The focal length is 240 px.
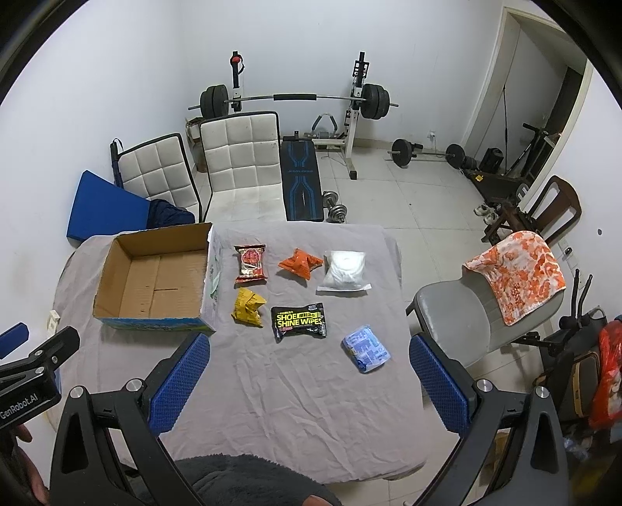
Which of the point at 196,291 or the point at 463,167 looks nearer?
the point at 196,291

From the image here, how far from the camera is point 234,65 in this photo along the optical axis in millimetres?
1281

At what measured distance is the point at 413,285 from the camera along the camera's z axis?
55.63 inches

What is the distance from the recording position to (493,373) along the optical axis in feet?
3.48

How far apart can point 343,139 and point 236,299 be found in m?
2.06

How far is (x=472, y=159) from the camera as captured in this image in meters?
2.21

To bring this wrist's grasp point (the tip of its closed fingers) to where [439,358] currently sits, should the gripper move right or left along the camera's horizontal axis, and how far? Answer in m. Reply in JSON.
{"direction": "right", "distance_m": 0.056}

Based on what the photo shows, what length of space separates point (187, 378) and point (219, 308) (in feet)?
1.57

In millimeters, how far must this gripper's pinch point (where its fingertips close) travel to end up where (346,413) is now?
406

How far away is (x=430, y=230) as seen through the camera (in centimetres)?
169.7

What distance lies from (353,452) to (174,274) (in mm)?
618

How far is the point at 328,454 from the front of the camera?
36.6cm

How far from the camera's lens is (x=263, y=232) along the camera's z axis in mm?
666

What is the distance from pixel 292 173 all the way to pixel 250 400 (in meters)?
1.59

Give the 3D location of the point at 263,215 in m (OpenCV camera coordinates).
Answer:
(-0.221, -0.226, 1.119)

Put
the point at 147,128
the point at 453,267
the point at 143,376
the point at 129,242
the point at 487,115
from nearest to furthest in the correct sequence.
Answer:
1. the point at 143,376
2. the point at 129,242
3. the point at 147,128
4. the point at 453,267
5. the point at 487,115

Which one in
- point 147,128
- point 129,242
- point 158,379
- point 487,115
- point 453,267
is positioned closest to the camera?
point 158,379

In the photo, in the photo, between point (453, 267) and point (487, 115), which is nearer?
point (453, 267)

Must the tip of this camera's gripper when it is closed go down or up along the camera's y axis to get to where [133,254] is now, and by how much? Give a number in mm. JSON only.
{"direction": "up", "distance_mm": 60}

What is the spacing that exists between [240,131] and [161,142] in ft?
1.29

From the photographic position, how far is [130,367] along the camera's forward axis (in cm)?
42.4

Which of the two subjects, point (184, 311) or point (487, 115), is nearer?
point (184, 311)

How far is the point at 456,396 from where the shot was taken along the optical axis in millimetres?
68

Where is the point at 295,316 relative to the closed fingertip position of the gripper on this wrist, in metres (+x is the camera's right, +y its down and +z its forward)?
(-0.032, 0.083, 0.396)

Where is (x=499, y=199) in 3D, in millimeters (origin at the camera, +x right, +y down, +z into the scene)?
(2022, -670, 1881)

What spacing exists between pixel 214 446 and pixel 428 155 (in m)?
3.06

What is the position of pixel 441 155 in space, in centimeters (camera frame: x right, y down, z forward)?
(156.7, -127.2, 232.5)
